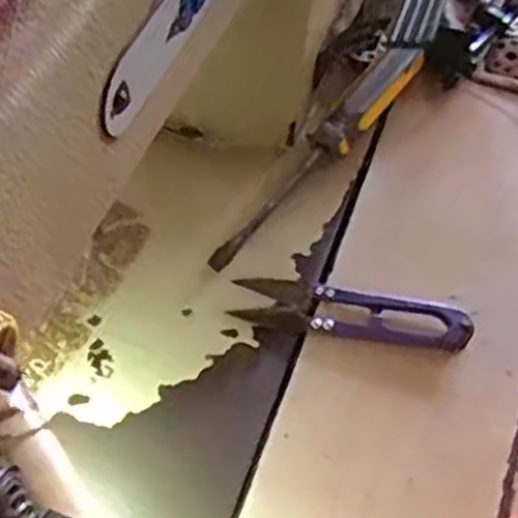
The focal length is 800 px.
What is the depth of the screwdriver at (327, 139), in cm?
38.6
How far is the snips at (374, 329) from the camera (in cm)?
34.6
